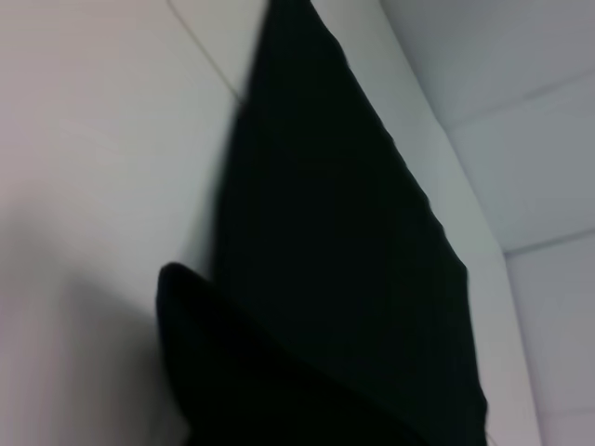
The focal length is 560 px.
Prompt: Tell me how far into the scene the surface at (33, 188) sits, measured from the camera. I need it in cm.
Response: 21.3

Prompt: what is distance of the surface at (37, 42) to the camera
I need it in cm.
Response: 23.6

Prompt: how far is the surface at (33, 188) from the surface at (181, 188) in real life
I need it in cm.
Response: 9.1

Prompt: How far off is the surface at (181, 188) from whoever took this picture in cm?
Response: 29.5

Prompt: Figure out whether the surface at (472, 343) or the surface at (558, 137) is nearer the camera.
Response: surface at (472, 343)

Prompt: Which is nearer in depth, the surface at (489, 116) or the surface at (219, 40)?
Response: surface at (219, 40)

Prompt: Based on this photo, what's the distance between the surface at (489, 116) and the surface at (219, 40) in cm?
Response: 76.6

